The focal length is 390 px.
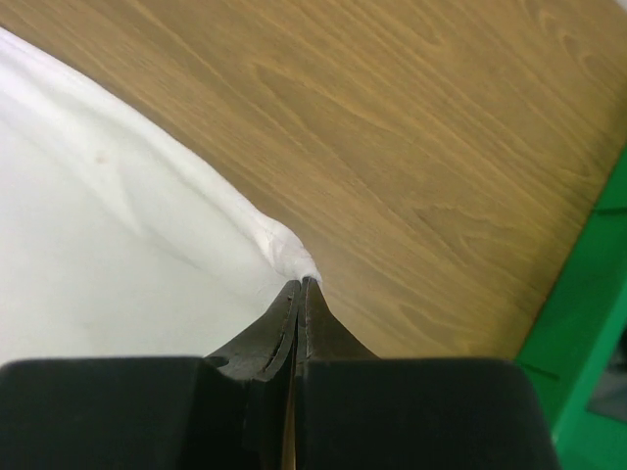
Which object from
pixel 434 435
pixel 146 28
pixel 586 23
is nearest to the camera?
pixel 434 435

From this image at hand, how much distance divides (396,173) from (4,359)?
23.9cm

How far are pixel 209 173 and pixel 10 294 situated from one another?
0.116 meters

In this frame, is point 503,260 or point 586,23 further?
point 586,23

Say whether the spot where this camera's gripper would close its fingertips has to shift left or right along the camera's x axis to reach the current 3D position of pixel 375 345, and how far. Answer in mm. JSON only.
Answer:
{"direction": "right", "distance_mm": 43}

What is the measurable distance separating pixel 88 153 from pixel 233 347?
0.168 meters

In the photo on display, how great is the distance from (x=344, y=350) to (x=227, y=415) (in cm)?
4.1

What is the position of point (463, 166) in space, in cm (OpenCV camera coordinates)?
(10.1, -4.8, 26.4)

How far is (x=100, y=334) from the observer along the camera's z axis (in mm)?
201

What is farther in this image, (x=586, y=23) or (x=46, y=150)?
(x=586, y=23)

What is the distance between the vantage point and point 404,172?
25.2 centimetres

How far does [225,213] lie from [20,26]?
0.472 feet

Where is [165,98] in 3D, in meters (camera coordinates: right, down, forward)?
(-0.085, -0.079, 0.218)

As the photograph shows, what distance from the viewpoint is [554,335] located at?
24.6 centimetres

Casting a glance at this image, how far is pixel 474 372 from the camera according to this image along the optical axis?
0.033 meters

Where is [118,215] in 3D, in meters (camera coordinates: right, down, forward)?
(-0.105, -0.012, 0.205)

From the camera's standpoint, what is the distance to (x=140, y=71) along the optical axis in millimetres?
215

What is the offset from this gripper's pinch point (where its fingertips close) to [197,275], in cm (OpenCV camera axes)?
(-6.0, 0.2, 6.5)

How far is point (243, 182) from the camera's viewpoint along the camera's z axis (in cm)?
22.6

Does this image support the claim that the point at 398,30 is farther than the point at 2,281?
Yes

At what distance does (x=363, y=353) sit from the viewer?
0.260 feet

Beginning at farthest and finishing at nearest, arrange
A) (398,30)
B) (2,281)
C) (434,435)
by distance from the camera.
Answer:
(398,30) > (2,281) > (434,435)

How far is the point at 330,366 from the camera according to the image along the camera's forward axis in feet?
0.110

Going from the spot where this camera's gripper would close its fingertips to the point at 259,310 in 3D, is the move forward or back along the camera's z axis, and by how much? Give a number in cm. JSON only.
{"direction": "forward", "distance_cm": 7.0}

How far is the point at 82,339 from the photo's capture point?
199 mm

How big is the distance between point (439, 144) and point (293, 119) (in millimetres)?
100

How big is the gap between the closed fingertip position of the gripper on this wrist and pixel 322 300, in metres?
0.030
